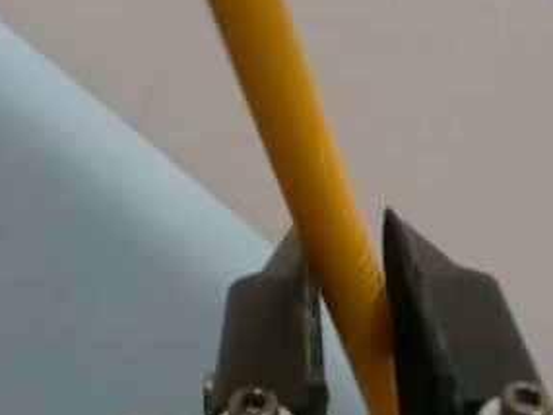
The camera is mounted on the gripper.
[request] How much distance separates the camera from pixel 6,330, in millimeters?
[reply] 466
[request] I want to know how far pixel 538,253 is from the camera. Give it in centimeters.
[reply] 59.9
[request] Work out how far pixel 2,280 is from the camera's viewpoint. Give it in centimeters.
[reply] 46.8
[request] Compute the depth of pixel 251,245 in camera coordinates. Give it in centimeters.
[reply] 51.0
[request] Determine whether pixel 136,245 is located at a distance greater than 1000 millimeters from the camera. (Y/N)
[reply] N
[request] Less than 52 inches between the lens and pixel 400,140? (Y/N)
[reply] Y
